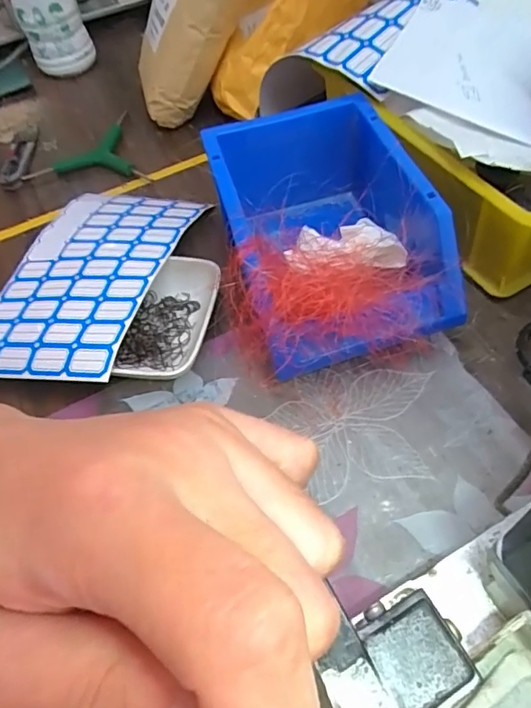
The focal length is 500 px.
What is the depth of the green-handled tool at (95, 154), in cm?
47.2
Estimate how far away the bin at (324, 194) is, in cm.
33.0
